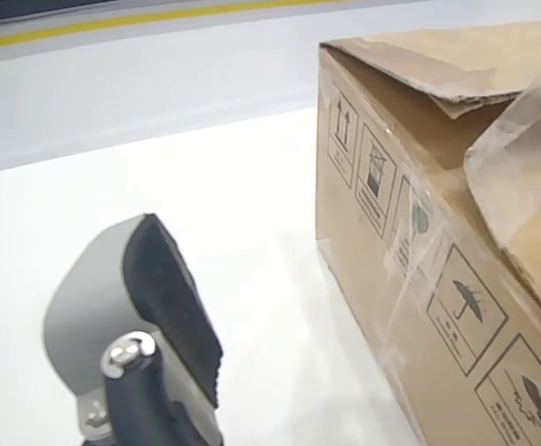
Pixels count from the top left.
nearest pick (the surface at (x=3, y=284), the surface at (x=102, y=194)): the surface at (x=3, y=284)
measured depth of the surface at (x=16, y=339): 30.1 cm
depth of the surface at (x=286, y=253): 33.5 cm
the surface at (x=57, y=81) vs the surface at (x=212, y=253) farther: the surface at (x=57, y=81)
line length the surface at (x=16, y=339) to the surface at (x=102, y=194): 13.2 cm
dist the surface at (x=286, y=253) to the surface at (x=57, y=81): 166.6 cm
the surface at (x=3, y=284) to the surface at (x=238, y=247) straight line: 16.1 cm
sensor-to-surface at (x=238, y=247) distance: 34.0 cm
